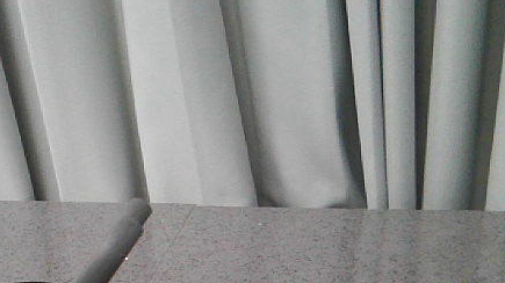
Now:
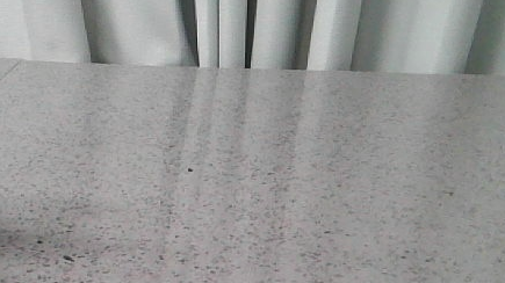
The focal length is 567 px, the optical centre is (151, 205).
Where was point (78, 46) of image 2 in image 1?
[246, 191]
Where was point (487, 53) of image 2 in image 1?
out of view
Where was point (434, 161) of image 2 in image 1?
out of view
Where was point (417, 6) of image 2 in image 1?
out of view
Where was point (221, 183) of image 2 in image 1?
out of view
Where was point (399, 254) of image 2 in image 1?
out of view
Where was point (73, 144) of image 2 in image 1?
out of view
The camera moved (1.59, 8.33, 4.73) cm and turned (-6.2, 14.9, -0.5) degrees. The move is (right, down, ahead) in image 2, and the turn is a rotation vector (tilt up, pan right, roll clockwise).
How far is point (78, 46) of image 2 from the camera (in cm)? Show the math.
Match in image 1: (246, 191)
Lens distortion: small
Corrected for the turn = (246, 191) rotated by (6.2, -14.9, 0.5) degrees = (98, 129)
Parallax in y = 129 − 46 = 83 px
Pixels from centre = 129 − 205 = -76 px
Depth = (focal length × move down − pixels from centre × move ahead) ÷ parallax = (567 × 8.33 − (-76) × 4.73) ÷ 83 = (4723.11 − (-359.48)) ÷ 83 = 5082.59 ÷ 83 = 61.2 cm
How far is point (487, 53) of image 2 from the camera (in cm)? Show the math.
Match in image 1: out of view, so can't triangulate
Depth ≈ 58.2 cm
